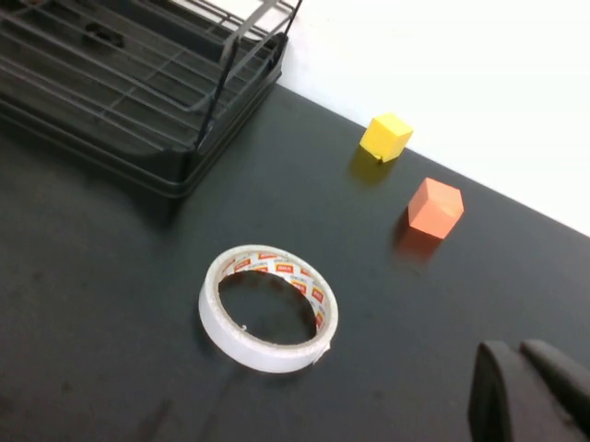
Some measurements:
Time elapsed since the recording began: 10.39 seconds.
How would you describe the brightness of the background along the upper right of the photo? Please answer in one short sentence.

The background at the upper right is very bright and almost entirely white.

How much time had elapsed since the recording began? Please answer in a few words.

10.39 seconds

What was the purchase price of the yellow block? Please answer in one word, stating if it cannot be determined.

Indeterminable

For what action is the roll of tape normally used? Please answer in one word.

Sticking

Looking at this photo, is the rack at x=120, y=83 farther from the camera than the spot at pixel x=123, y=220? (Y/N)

Y.

